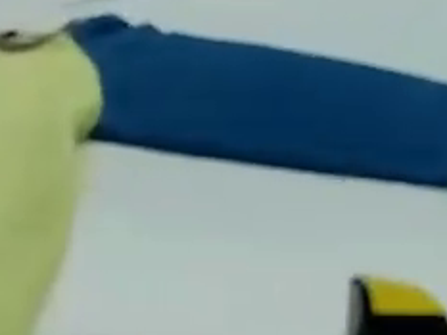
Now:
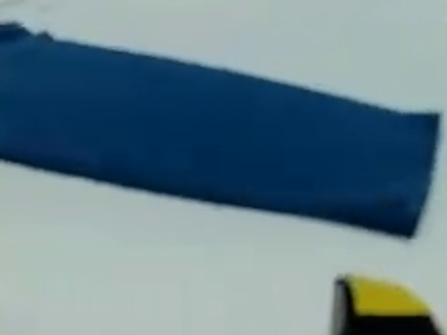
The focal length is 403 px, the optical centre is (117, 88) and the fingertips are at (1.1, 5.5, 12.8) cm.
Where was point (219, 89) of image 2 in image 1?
[323, 74]
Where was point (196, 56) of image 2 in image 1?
[294, 45]
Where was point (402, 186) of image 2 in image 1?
out of view
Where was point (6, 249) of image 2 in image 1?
[147, 231]
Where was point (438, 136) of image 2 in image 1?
out of view
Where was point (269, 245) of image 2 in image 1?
[398, 213]
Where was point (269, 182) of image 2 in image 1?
[389, 157]
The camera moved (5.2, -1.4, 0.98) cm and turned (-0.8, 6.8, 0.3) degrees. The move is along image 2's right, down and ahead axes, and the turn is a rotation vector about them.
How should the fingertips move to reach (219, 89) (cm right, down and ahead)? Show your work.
Match in image 1: (323, 74)
Lens distortion: too large to triangulate
Depth by eye ≈ 26.8 cm
Right of the camera = (x − centre x) × depth / focal length = (219 − 117) × 26.8 / 403 = 6.8 cm
Down from the camera = (y − centre y) × depth / focal length = (89 − 88) × 26.8 / 403 = 0.1 cm
Offset = (right, down, depth) − fingertips = (6.8, 0.1, 26.8) − (1.1, 5.5, 12.8) = (5.7, -5.4, 14.0) cm
Between the fingers? no
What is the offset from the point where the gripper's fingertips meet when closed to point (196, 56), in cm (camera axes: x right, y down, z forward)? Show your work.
Match in image 1: (294, 45)
Lens distortion: too large to triangulate
Depth by eye ≈ 30.9 cm
Right of the camera = (x − centre x) × depth / focal length = (196 − 117) × 30.9 / 403 = 6.1 cm
Down from the camera = (y − centre y) × depth / focal length = (56 − 88) × 30.9 / 403 = -2.5 cm
Offset = (right, down, depth) − fingertips = (6.1, -2.5, 30.9) − (1.1, 5.5, 12.8) = (5.0, -8.0, 18.1) cm
Between the fingers? no
